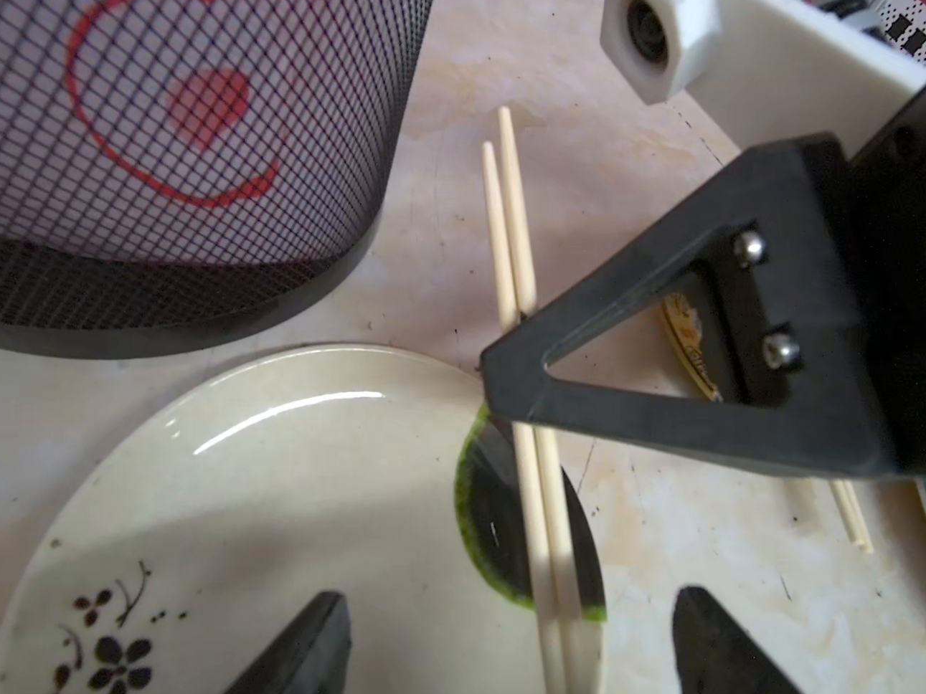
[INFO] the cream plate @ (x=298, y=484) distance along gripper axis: 0.056 metres
